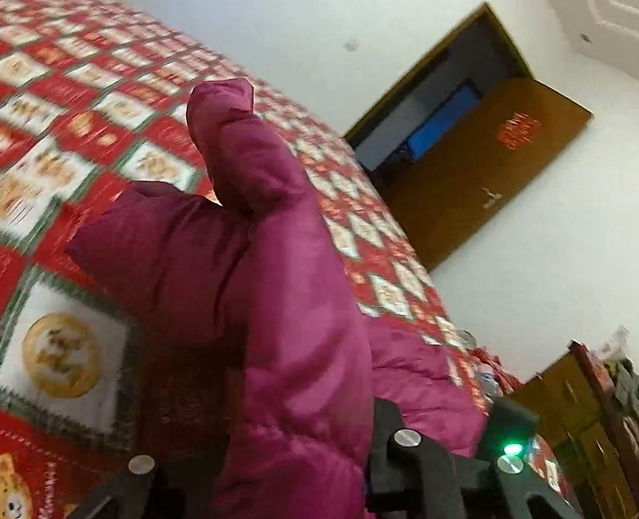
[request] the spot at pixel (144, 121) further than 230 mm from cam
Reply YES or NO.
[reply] YES
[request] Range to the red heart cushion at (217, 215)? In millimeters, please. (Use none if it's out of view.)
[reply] none
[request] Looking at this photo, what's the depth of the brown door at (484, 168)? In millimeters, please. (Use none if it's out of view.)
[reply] 2286 mm
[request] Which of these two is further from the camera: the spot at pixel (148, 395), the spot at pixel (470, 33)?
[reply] the spot at pixel (470, 33)
